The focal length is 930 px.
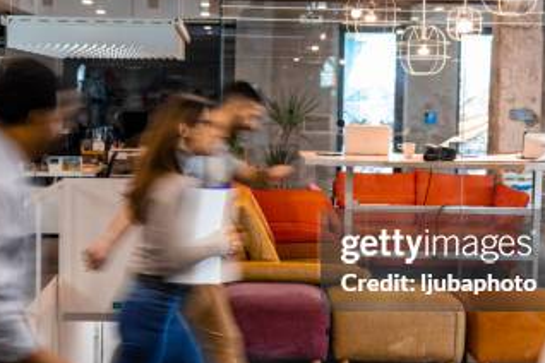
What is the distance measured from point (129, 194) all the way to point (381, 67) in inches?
232

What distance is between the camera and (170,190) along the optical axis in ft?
10.0

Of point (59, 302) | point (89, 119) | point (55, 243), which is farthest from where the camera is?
point (89, 119)

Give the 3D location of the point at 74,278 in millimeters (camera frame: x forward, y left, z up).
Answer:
(5013, 1076, -526)

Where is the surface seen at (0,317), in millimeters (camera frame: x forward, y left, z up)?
(2031, 600, -301)

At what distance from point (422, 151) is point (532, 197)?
54.4 inches

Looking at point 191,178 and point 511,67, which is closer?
point 191,178

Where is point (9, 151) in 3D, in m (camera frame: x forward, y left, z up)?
(2.14, 0.61, 0.07)

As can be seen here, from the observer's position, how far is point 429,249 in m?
5.12

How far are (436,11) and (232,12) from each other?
245cm

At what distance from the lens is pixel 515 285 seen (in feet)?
16.6

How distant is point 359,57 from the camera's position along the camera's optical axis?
28.4ft

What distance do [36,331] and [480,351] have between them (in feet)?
7.68

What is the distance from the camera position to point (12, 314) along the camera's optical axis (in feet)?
6.73

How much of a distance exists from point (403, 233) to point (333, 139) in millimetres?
2929

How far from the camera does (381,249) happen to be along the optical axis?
5205 mm

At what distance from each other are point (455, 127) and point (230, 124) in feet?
16.0

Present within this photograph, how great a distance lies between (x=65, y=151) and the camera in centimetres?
1055

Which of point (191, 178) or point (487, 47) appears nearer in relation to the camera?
point (191, 178)

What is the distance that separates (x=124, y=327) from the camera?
120 inches

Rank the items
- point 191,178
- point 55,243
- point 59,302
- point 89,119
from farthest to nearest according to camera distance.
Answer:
point 89,119
point 55,243
point 59,302
point 191,178

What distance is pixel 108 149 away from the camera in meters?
11.1
